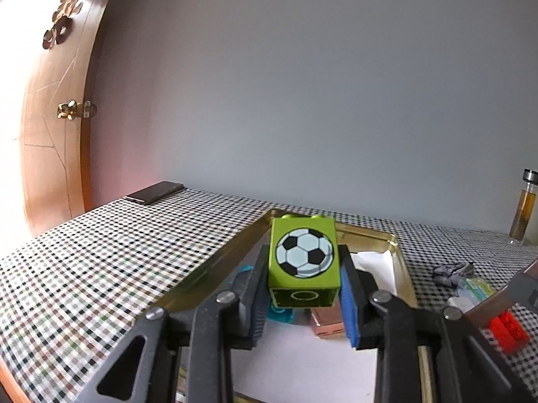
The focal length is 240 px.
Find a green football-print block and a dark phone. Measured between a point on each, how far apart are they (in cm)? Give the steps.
Green football-print block: at (304, 265), depth ≈ 10.0 cm
Dark phone: at (149, 195), depth ≈ 44.9 cm
Difference in the image plane ≈ 34.4 cm
Depth difference = 44.9 − 10.0 = 34.9 cm
Distance = √(difference in the image plane² + depth difference²) = √(34.4² + 34.9²) = 49.0 cm
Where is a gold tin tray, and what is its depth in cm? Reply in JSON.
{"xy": [207, 278], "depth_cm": 20.3}
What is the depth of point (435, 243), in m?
0.442
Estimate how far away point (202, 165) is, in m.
0.587
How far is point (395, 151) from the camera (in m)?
0.535
